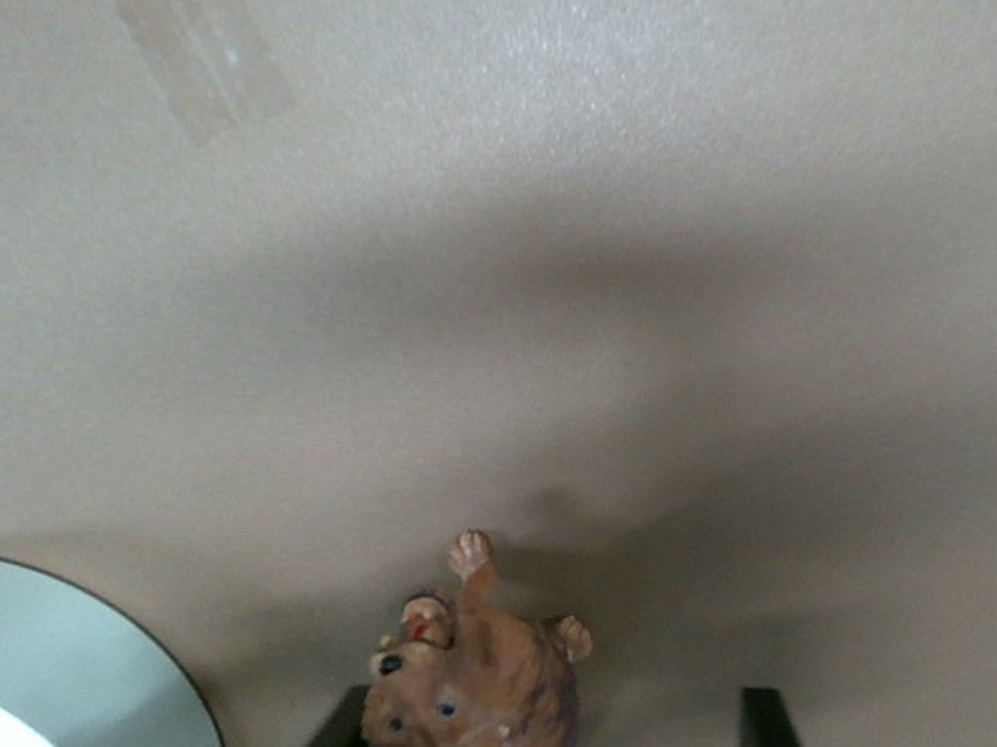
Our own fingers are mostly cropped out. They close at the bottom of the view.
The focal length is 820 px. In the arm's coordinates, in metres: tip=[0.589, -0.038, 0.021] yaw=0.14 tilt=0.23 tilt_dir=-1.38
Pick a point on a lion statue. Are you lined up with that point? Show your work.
Lion statue: at (473, 733)
Where the gripper would land: (564, 723)
Error right in the image ≈ -0.012 m
Error up in the image ≈ 0.026 m
Image right, in the arm's axes = (cos(yaw), sin(yaw)) = (cos(0.14), sin(0.14)) = (0.990, 0.140)
Image up, in the arm's axes = (-sin(yaw), cos(yaw)) = (-0.140, 0.990)
Move = error right × image right + error up × image up = -0.012 × (0.990, 0.140) + 0.026 × (-0.140, 0.990) = (-0.016, 0.024) m
Goal = tip + move = (0.589, -0.038) + (-0.016, 0.024) = (0.573, -0.014) m
Length of the move = √((-0.016)² + 0.024²) = 0.029 m
Lined up (within 0.02 m)? 0.029 ≥ 0.02, so no
